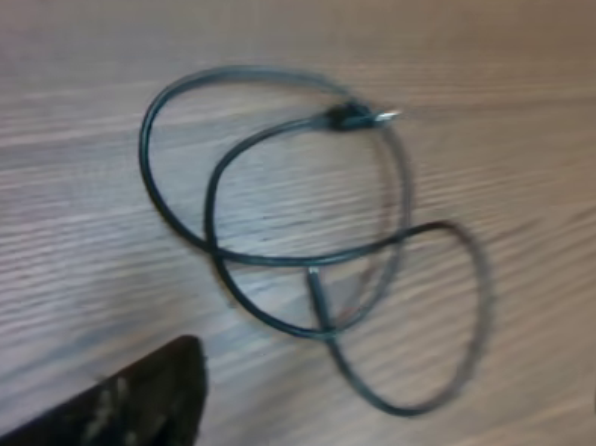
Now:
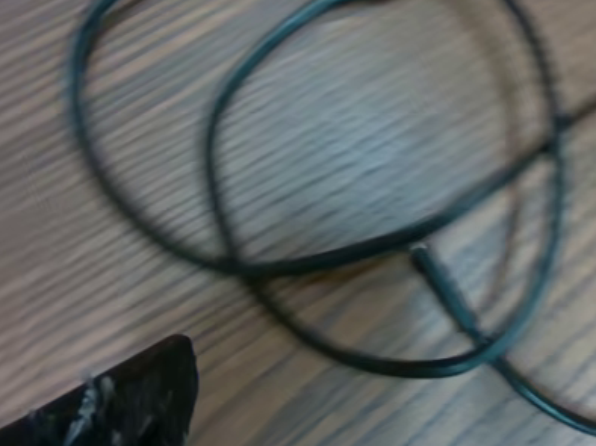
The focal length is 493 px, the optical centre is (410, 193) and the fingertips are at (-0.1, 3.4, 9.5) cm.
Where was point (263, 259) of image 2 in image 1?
[230, 250]
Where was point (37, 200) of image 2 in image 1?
[100, 174]
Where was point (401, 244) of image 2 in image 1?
[306, 265]
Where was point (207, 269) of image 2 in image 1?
[194, 246]
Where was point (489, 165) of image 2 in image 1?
[364, 240]
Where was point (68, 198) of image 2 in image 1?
[119, 179]
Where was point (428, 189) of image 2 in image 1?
[328, 243]
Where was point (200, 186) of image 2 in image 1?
[201, 199]
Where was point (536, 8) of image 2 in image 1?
[417, 166]
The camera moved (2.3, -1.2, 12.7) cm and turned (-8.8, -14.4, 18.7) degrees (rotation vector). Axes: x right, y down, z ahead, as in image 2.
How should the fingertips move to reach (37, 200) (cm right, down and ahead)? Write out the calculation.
In image 1: (100, 174)
Lens distortion: small
Without the rotation = (100, 174) rotated by (8.8, 14.4, -18.7) degrees = (247, 176)
Shift in x = 247 - 37 = 210 px
Pixels from centre = 247 - 410 = -163 px
Depth = (focal length * move right - pixels from centre * move ahead) / shift = (493 * 2.3 - (-163) * 12.7) / 210 = (1133.9 - (-2070.1)) / 210 = 3204 / 210 = 15.3 cm
Right of the camera ≈ -11.8 cm
Down from the camera ≈ 0.2 cm
Offset = (right, down, depth) - fingertips = (-11.8, 0.2, 15.3) - (-0.1, 3.4, 9.5) = (-11.7, -3.2, 5.8) cm
Would the fingertips close on that exact spot? no
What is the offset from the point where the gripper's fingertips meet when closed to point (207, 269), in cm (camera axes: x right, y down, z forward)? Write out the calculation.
In image 1: (194, 246)
Lens distortion: small
Without the rotation = (194, 246) rotated by (8.8, 14.4, -18.7) degrees = (343, 212)
Shift in x = 343 - 207 = 136 px
Pixels from centre = 343 - 410 = -67 px
Depth = (focal length * move right - pixels from centre * move ahead) / shift = (493 * 2.3 - (-67) * 12.7) / 136 = (1133.9 - (-850.9)) / 136 = 1984.8 / 136 = 14.6 cm
Right of the camera = (x - centre x) * depth / focal length = (207 - 410) * 14.6 / 493 = -6.0 cm
Down from the camera = (y - centre y) * depth / focal length = (269 - 193) * 14.6 / 493 = 2.3 cm
Offset = (right, down, depth) - fingertips = (-6.0, 2.3, 14.6) - (-0.1, 3.4, 9.5) = (-5.9, -1.1, 5.1) cm
Would the fingertips close on that exact spot? no
